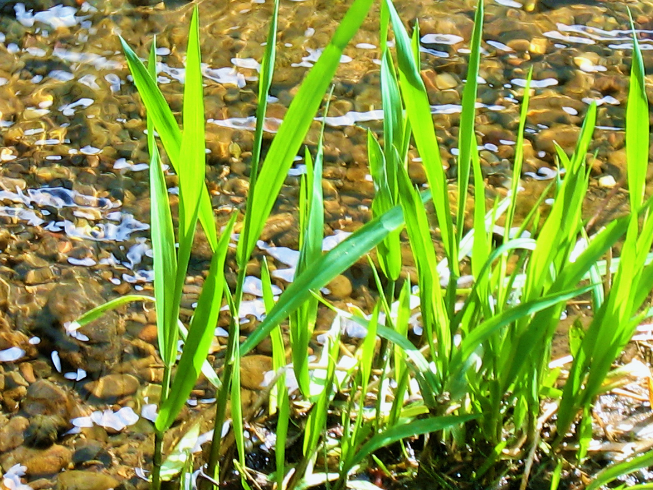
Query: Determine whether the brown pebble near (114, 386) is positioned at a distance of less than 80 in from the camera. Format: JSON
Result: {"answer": true}
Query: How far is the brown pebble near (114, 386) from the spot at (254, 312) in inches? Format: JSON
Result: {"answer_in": 6.1}
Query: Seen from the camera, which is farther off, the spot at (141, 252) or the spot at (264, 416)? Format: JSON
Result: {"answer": "spot at (141, 252)"}
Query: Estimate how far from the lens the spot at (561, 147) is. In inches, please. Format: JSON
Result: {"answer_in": 51.6}
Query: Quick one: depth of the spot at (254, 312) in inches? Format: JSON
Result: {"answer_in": 42.3}
